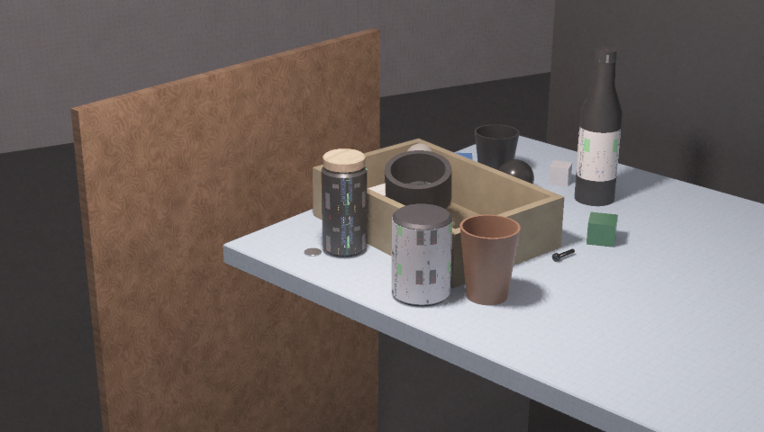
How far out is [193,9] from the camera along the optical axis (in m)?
4.815

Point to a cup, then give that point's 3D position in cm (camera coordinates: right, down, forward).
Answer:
(495, 144), at (17.3, -10.9, 182.0)

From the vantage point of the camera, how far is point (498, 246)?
1.438m

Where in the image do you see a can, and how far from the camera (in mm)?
(421, 255), 1444 mm

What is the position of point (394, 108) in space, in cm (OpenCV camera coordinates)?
(5.3, -46.9, 521.4)

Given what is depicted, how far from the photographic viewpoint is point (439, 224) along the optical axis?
1437 millimetres

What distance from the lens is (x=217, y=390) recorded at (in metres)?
2.166

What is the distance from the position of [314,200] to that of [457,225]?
0.208 metres

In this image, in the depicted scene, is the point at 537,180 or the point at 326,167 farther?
the point at 537,180

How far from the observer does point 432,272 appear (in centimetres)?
145.5

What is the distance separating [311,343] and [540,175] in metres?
0.663

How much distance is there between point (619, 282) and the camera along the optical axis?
1542 millimetres

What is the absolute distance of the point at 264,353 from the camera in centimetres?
223.4

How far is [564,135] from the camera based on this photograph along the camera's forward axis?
2177mm

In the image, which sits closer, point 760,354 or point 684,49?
point 760,354

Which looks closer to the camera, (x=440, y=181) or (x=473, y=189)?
(x=440, y=181)

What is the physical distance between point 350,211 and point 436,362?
1.688m

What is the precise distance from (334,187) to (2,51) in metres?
3.323

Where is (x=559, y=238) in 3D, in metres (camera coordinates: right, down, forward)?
(0.243, 0.030, 1.631)
